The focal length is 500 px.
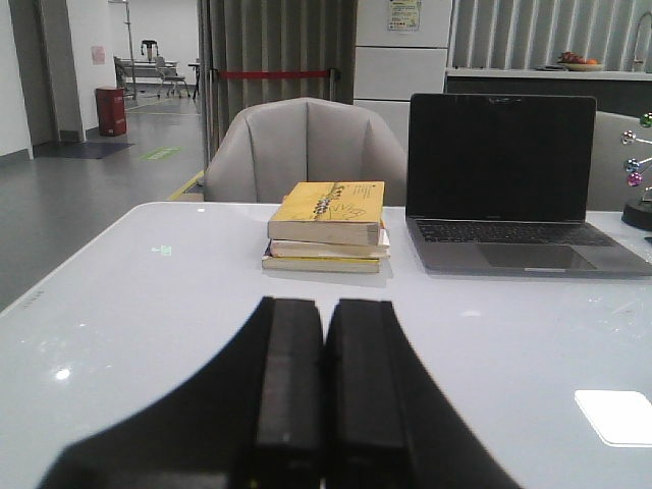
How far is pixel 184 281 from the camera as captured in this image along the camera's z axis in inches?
24.57

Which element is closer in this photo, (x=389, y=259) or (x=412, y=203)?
(x=389, y=259)

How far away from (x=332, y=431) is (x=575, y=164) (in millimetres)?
871

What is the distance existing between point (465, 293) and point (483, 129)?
0.34 m

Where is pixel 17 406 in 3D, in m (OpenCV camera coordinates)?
(-0.246, 0.147, 0.400)

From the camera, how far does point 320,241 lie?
2.128ft

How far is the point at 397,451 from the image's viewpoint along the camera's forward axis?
6.6 cm

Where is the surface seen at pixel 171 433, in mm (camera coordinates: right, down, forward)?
(-20, 27, 64)

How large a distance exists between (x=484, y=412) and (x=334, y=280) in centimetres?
26.9

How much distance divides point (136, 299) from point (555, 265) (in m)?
0.53

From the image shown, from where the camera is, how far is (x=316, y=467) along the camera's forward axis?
0.221ft

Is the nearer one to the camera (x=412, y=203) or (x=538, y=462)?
(x=538, y=462)

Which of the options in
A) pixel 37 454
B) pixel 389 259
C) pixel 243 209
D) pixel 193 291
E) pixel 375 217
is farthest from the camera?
pixel 243 209

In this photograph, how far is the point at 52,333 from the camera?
0.51m

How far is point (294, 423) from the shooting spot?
7.3cm

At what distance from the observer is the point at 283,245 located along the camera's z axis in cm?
65.4

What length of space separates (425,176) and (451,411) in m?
0.78

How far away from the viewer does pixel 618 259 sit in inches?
27.04

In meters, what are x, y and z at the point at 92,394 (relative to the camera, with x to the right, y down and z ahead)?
(-0.194, 0.143, 0.416)

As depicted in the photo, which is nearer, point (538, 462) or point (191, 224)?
point (538, 462)

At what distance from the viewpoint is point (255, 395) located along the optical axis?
7.7 cm

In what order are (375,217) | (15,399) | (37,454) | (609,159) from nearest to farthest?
(37,454)
(15,399)
(375,217)
(609,159)

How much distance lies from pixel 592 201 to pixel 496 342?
75.6 cm
